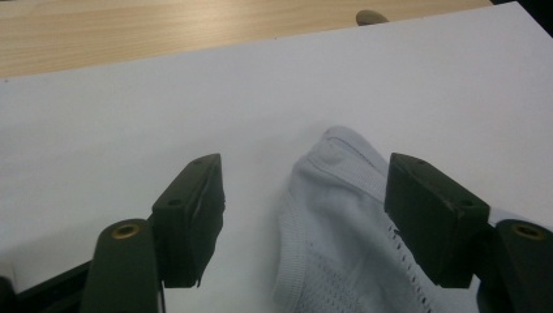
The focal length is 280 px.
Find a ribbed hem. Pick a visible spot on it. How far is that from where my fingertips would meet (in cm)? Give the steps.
Where the fingertips would meet: pixel (300, 175), depth ≈ 11.4 cm
Ribbed hem: pixel (291, 277), depth ≈ 16.8 cm
Ahead = object depth - fingertip depth = 16.8 - 11.4 = 5.4 cm
Right of the fingertips ≈ -0.1 cm
Down from the fingertips ≈ 6.4 cm
Distance = √(ahead² + right² + down²) = √(5.4² + (-0.1)² + 6.4²) = 8.4 cm
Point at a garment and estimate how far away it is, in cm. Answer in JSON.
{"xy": [350, 270], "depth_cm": 17.6}
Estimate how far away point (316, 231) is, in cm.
18.2
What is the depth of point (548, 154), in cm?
28.9
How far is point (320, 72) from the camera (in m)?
0.26
